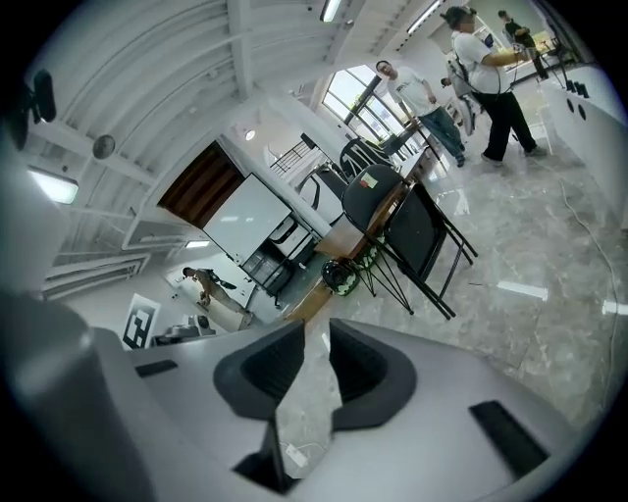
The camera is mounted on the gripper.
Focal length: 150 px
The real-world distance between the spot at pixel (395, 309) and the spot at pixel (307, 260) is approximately 6.1 ft.
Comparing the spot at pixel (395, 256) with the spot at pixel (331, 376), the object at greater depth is the spot at pixel (331, 376).
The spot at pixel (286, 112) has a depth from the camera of 5.6 ft.
